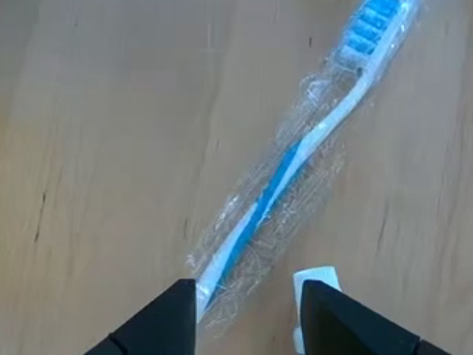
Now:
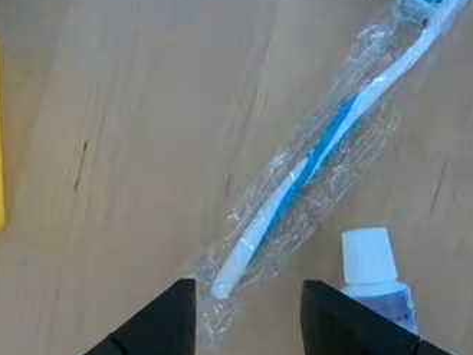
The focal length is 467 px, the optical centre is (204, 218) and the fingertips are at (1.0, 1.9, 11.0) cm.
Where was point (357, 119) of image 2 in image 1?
[302, 164]
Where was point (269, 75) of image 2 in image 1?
[217, 125]
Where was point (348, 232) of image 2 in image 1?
[300, 272]
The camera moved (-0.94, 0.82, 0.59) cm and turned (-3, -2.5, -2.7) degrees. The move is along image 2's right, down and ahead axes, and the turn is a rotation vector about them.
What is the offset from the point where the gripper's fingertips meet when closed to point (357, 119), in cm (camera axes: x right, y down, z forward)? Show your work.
Same point in image 1: (302, 164)
Lens distortion: small
Without the rotation = (302, 164) rotated by (3, 2.5, 2.7) degrees = (327, 144)
Shift in x = 327 - 357 = -30 px
Pixels from centre = 327 - 204 = 123 px
Depth = (focal length · move right - pixels from centre · move ahead) / shift = (467 · (-0.94) - 123 · 0.59) / (-30) = (-438.98 - 72.57) / (-30) = -511.55 / (-30) = 17.1 cm
Right of the camera = (x - centre x) · depth / focal length = (357 - 204) · 17.1 / 467 = 5.6 cm
Down from the camera = (y - centre y) · depth / focal length = (119 - 218) · 17.1 / 467 = -3.6 cm
Offset = (right, down, depth) - fingertips = (5.6, -3.6, 17.1) - (1.0, 1.9, 11.0) = (4.6, -5.5, 6.1) cm
Between the fingers? no
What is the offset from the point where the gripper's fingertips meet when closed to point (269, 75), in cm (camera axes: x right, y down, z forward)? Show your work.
Same point in image 1: (217, 125)
Lens distortion: small
Without the rotation = (217, 125) rotated by (3, 2.5, 2.7) degrees = (243, 100)
Shift in x = 243 - 269 = -26 px
Pixels from centre = 243 - 204 = 39 px
Depth = (focal length · move right - pixels from centre · move ahead) / shift = (467 · (-0.94) - 39 · 0.59) / (-26) = (-438.98 - 23.01) / (-26) = -461.99 / (-26) = 17.8 cm
Right of the camera = (x - centre x) · depth / focal length = (269 - 204) · 17.8 / 467 = 2.5 cm
Down from the camera = (y - centre y) · depth / focal length = (75 - 218) · 17.8 / 467 = -5.5 cm
Offset = (right, down, depth) - fingertips = (2.5, -5.5, 17.8) - (1.0, 1.9, 11.0) = (1.5, -7.4, 6.8) cm
Between the fingers? no
